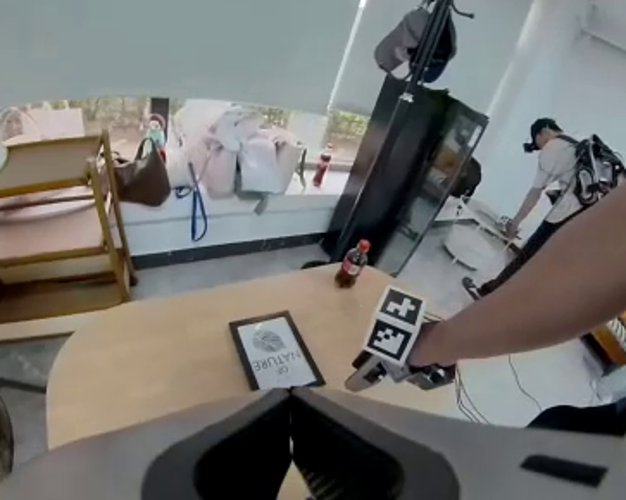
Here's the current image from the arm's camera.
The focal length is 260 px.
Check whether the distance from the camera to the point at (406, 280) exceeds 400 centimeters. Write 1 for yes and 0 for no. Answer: 0
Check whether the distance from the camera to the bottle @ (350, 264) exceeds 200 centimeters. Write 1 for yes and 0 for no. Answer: 0
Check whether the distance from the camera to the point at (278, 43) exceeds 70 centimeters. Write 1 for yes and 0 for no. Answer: 1
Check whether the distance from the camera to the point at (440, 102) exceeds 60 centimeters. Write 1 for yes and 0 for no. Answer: 1
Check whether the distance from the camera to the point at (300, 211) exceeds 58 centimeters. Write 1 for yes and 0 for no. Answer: 1
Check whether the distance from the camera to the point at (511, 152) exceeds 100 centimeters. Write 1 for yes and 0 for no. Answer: 1
